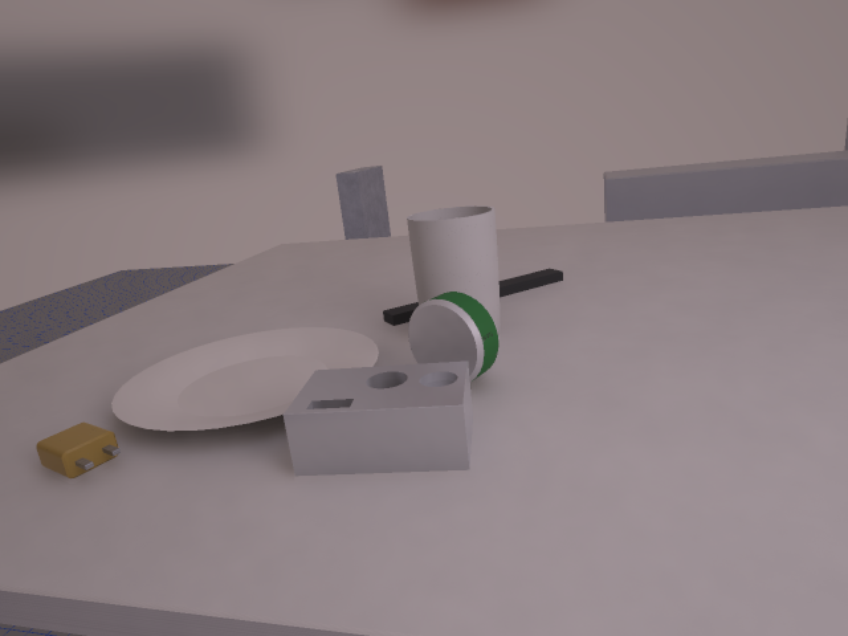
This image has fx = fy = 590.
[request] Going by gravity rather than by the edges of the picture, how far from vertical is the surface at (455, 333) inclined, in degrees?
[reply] 0
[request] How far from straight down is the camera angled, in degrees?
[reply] 73
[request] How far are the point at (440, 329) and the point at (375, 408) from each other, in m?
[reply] 0.145
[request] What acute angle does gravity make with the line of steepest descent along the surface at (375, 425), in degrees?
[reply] 0
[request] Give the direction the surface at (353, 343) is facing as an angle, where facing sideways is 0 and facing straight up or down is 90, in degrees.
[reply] 74
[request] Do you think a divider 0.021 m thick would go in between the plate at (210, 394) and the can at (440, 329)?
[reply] yes
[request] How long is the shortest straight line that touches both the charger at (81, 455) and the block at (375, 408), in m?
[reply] 0.154
